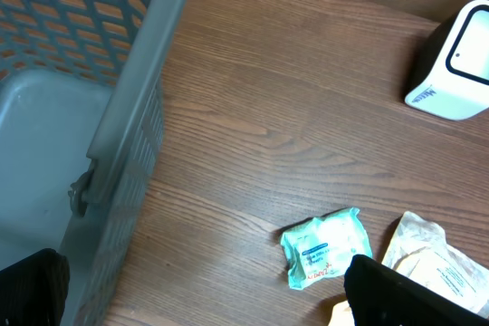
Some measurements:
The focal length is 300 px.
The breadth of the packet at pixel (322, 243) is about 7.4cm.
The longest side of the packet at pixel (322, 243) is approximately 10.5cm.
Looking through the camera, the grey basket is about 39.6cm away.
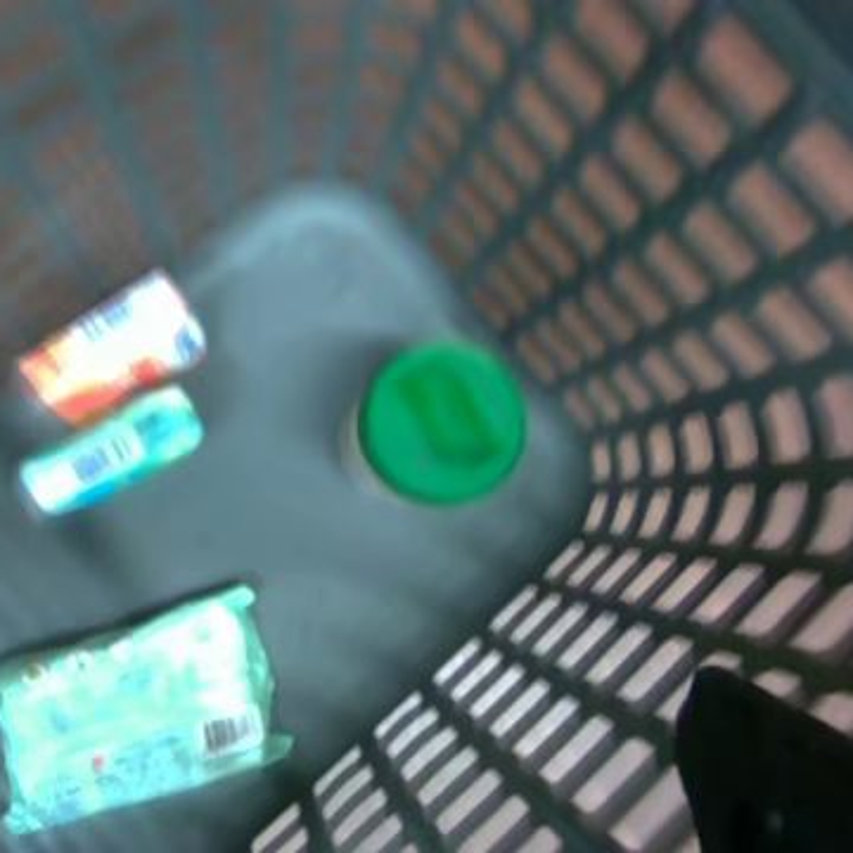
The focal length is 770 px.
The breadth of the lid is about 6.7cm.
Looking through the camera, the lid is about 31.0cm away.
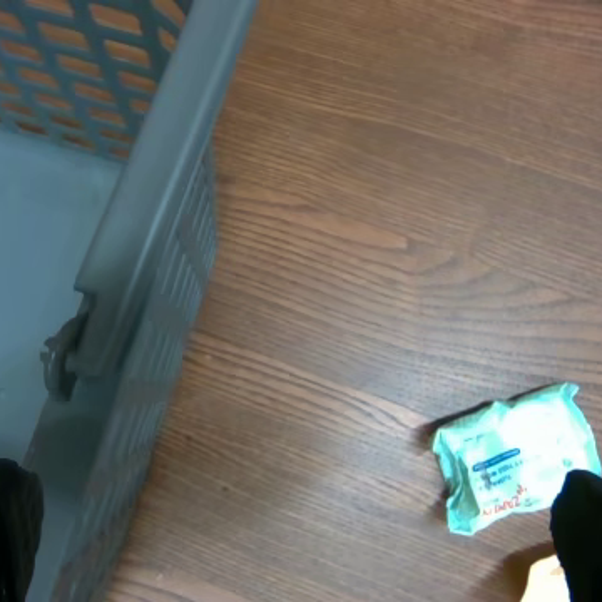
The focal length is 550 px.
Looking through the camera, the packet at pixel (510, 448) is about 36.6cm away.
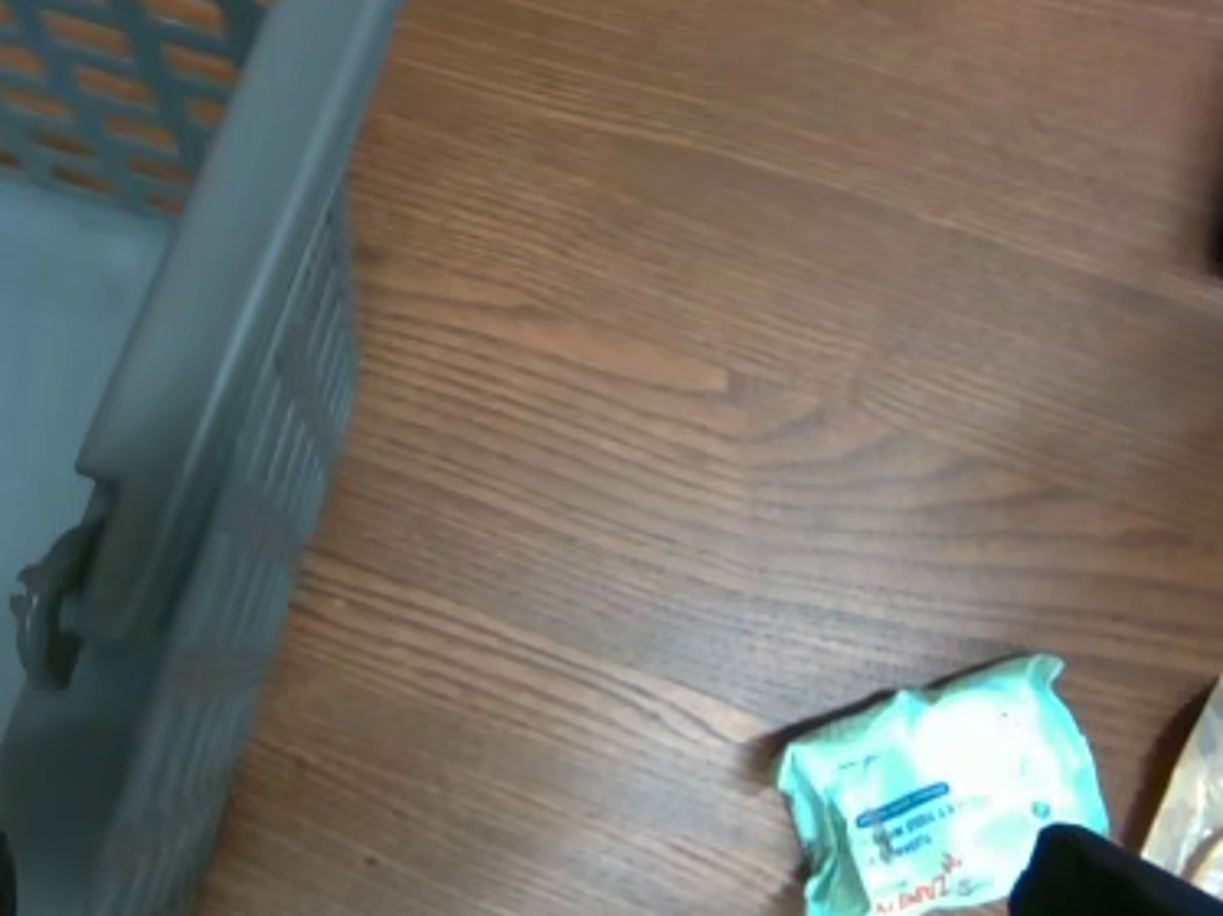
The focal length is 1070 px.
Looking through the camera, the packet at pixel (930, 783) is about 36.6cm away.
